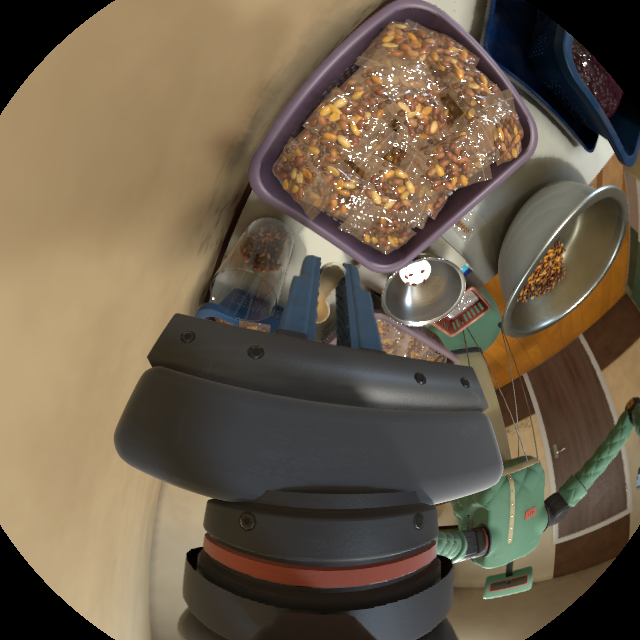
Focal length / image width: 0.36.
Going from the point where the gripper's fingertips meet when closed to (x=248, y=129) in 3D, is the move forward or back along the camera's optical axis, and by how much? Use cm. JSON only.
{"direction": "forward", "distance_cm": 4.0}

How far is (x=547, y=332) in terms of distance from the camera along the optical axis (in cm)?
132.5

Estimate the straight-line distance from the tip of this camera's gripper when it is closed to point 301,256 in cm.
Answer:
30.7

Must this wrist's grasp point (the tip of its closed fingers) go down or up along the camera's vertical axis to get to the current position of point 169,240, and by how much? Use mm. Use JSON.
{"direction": "up", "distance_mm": 44}

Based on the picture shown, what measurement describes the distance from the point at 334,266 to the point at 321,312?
0.140 meters

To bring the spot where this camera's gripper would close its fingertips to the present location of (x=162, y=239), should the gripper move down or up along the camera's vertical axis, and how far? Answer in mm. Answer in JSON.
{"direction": "up", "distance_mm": 39}

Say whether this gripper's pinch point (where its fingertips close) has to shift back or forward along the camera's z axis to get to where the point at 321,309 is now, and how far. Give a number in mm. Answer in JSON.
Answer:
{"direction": "forward", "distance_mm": 107}

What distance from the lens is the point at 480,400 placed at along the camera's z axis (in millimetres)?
63

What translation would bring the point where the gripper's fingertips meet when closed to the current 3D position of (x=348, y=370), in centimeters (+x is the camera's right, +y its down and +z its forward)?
(0.2, 4.6, -8.6)

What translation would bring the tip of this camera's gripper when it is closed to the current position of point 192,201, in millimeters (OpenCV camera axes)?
(-131, -85, 31)

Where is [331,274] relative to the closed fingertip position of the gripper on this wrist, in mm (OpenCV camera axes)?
(1, 4, -13)

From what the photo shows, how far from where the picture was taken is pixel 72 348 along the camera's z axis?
0.076 meters

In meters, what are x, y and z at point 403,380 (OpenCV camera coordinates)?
(0.025, 0.018, 0.064)

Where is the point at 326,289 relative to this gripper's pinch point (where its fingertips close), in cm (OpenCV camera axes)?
(-0.1, 0.9, 2.0)

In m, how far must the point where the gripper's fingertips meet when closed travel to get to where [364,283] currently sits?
0.293

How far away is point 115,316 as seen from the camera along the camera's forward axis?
0.126 metres

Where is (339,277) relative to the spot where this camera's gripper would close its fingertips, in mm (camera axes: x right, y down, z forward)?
(6, 6, -15)

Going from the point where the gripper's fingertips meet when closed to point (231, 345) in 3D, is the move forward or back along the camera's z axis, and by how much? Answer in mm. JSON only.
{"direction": "back", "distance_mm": 90}
